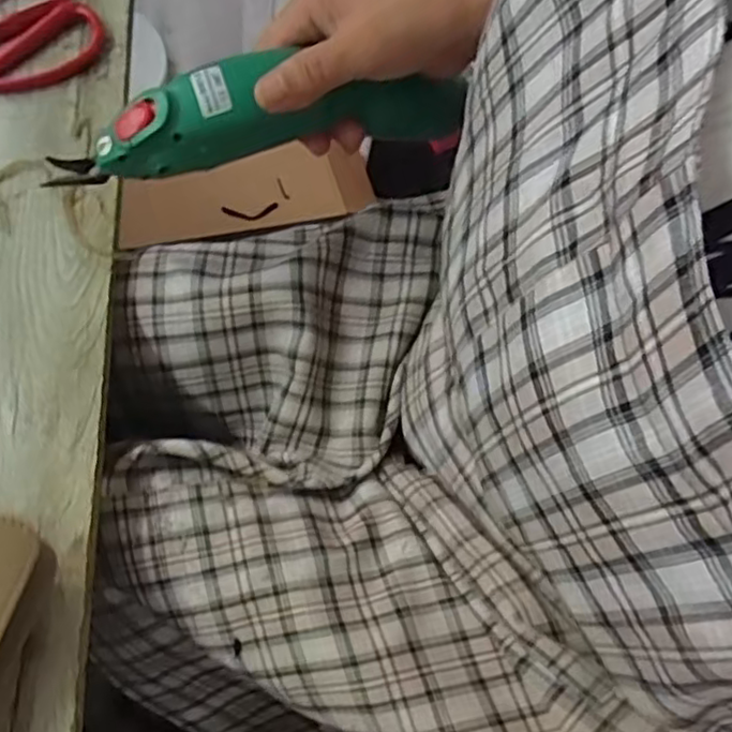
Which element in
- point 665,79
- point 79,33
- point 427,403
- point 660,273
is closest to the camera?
point 660,273

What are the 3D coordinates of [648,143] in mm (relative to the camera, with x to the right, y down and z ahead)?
(73, -57, 213)

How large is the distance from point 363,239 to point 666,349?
11.16 inches

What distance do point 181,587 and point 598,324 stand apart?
236mm

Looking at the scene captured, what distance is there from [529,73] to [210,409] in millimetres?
256

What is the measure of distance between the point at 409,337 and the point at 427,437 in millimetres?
69

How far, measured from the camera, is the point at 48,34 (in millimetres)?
482

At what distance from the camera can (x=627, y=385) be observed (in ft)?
0.653

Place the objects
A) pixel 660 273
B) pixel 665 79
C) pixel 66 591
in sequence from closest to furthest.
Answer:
pixel 660 273, pixel 665 79, pixel 66 591

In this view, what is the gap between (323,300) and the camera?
42.6 centimetres

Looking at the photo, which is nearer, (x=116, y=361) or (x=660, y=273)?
(x=660, y=273)

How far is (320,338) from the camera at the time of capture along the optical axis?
41.8cm

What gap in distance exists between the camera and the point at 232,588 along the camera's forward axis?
33.5 centimetres

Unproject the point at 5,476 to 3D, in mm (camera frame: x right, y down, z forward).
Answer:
(-184, 56, 325)

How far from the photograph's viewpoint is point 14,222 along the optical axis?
1.322 feet

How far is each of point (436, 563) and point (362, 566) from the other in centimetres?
3.8

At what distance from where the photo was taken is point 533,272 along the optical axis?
0.239 meters

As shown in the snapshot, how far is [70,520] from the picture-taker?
317 mm

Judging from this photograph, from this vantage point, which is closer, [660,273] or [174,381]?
[660,273]

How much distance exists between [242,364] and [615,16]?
25.6 cm

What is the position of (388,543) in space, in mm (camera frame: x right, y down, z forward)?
(10, 96, 365)

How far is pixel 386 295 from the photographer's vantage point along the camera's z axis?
44.4 cm

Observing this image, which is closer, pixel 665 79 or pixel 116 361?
pixel 665 79
